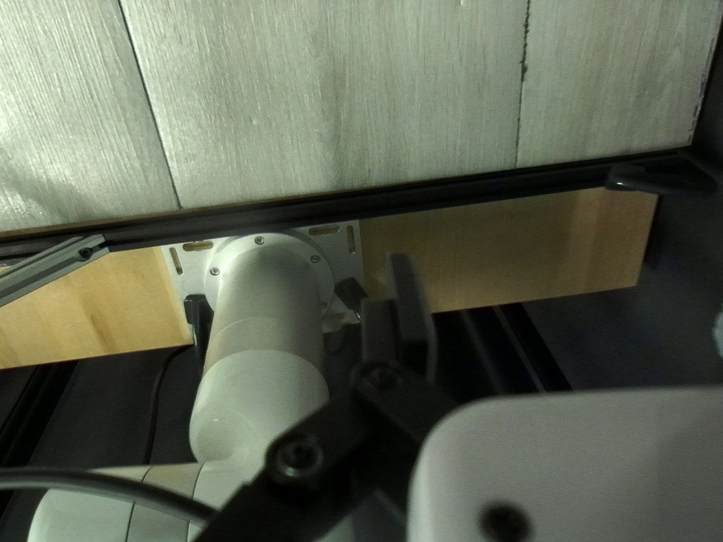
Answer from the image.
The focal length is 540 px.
* **the wooden board depth value (cm):** 54
* **the wooden board end-to-end length (cm):** 29
